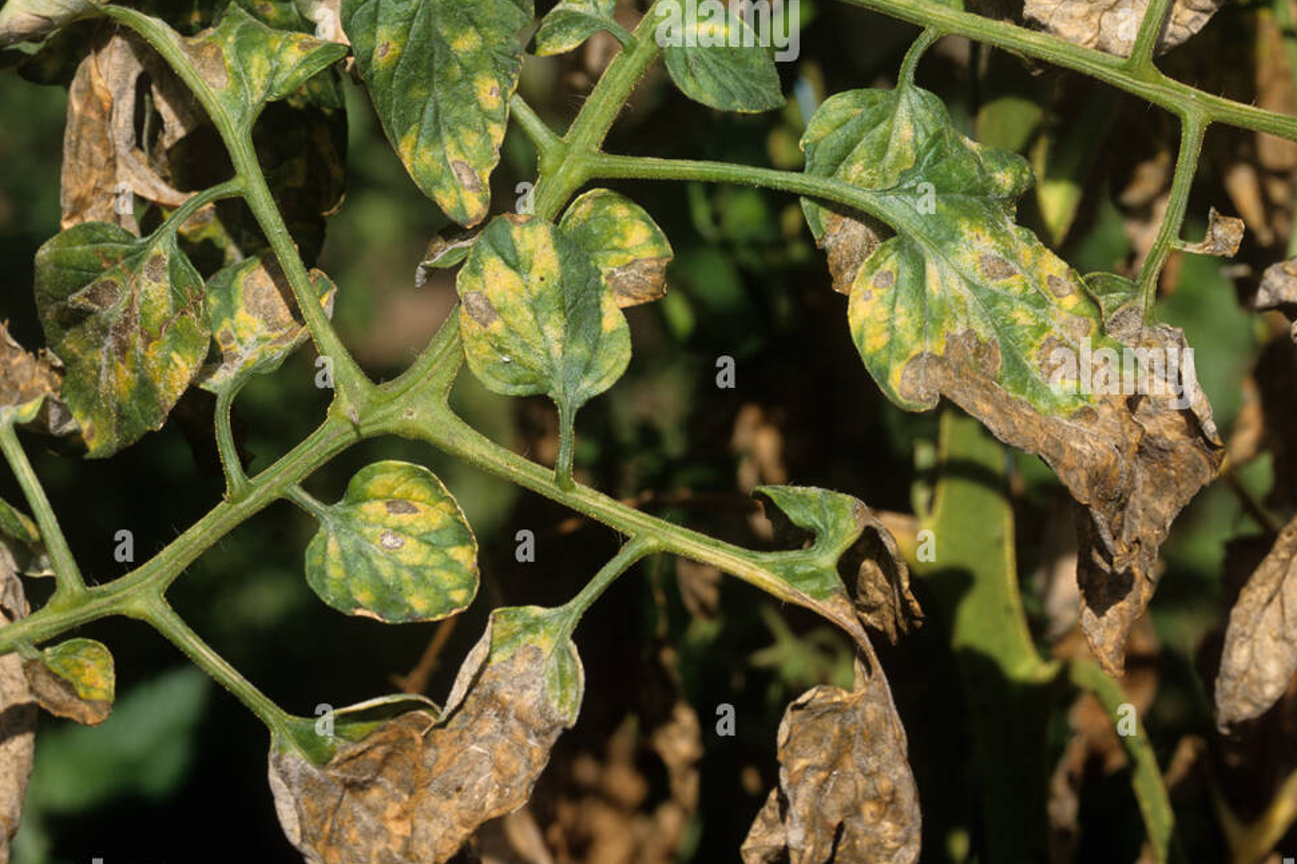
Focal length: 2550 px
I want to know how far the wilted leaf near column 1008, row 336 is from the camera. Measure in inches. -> 17.2 in, roughly.
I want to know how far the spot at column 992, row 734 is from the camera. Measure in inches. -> 22.7 in, roughly.
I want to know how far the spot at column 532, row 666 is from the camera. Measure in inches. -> 17.2 in, roughly.
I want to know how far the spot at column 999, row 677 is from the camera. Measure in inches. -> 22.7 in, roughly.
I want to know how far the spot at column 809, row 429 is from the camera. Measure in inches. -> 26.4 in, roughly.
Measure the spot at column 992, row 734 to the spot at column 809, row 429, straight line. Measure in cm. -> 11.6 cm or so.
